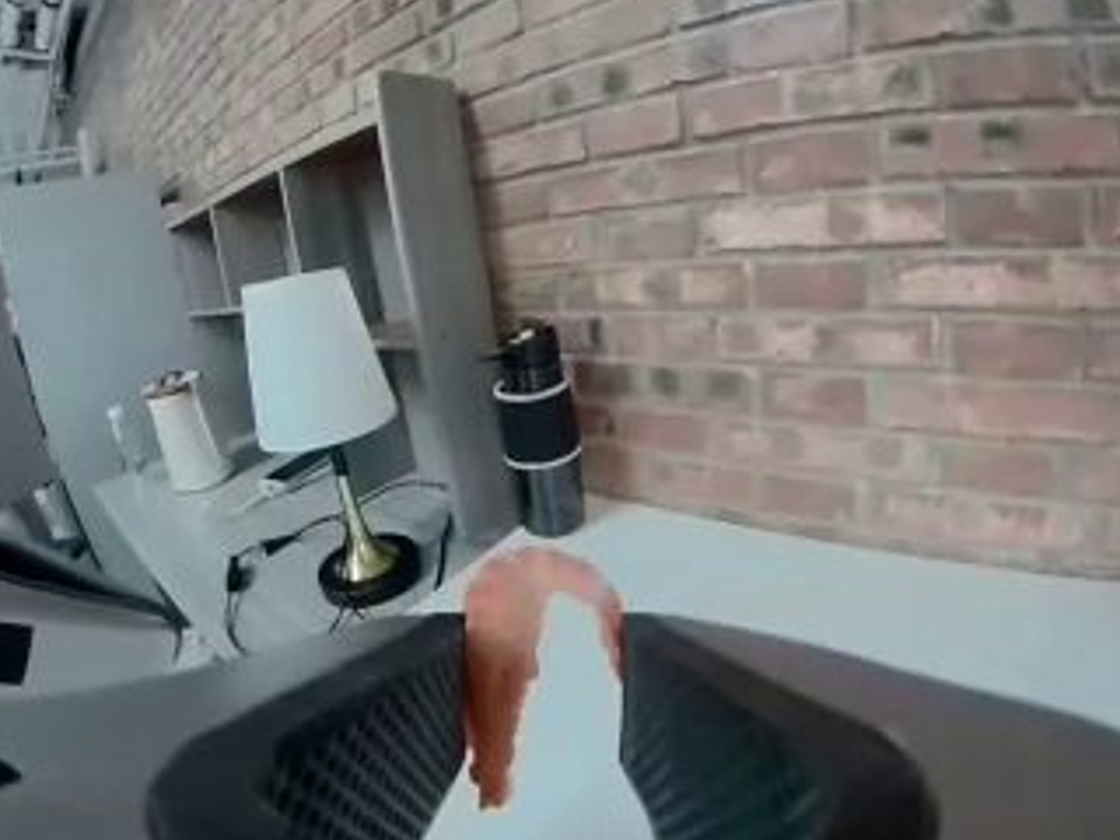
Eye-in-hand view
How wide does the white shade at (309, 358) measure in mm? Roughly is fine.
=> Best guess: 133 millimetres.
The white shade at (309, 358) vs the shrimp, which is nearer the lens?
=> The shrimp, it seems.
